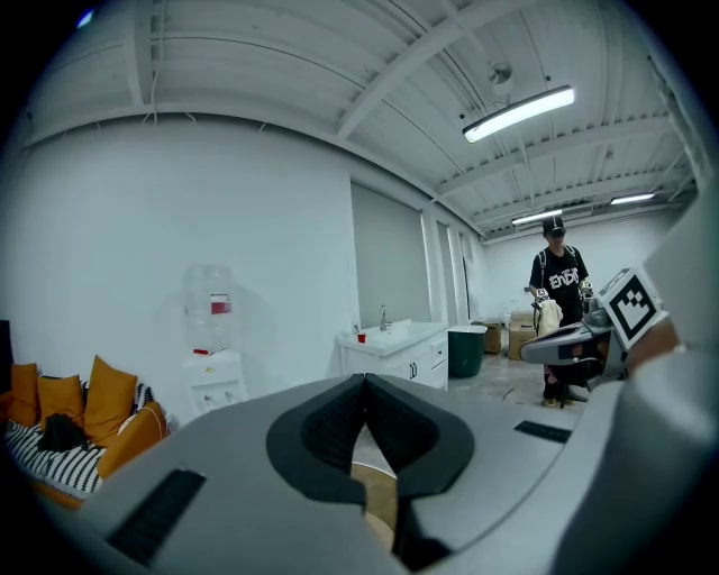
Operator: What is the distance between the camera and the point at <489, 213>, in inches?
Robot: ~120.2 inches
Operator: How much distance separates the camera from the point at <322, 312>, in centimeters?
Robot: ~131.6 centimeters
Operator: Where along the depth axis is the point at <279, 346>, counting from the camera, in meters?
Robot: ~1.087 meters
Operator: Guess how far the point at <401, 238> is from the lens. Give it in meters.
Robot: ~2.199 meters
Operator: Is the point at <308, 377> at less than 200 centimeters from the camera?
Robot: yes
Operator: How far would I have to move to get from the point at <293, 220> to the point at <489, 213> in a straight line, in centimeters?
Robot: ~397.6 centimeters
